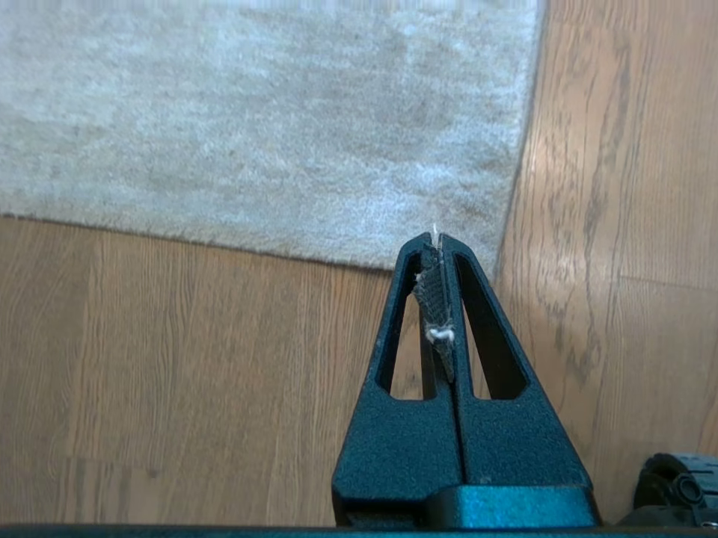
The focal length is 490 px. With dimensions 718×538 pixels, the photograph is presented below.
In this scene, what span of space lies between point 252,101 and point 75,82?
0.712 ft

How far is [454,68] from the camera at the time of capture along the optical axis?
0.58 m

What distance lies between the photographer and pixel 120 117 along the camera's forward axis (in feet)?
2.01

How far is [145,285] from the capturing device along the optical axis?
615mm

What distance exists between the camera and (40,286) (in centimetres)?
62.6

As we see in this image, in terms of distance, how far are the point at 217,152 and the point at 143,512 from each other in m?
0.45

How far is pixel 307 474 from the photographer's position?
595 millimetres

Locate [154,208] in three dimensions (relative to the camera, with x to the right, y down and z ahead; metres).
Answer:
(-0.245, -0.073, 0.607)

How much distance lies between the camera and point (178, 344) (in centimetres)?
61.1

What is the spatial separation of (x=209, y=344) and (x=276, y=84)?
32.6 cm

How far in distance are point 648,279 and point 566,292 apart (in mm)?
102

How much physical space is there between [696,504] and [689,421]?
0.15 meters

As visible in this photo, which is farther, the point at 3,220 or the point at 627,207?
the point at 3,220

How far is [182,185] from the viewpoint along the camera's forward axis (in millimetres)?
604

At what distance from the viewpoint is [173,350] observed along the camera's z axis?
2.005 ft

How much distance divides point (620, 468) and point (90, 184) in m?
0.73

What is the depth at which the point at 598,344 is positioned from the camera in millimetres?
573

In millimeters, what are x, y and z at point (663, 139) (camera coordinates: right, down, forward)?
(374, -160, 573)

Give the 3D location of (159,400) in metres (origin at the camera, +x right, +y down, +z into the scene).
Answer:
(-0.243, 0.162, 0.611)
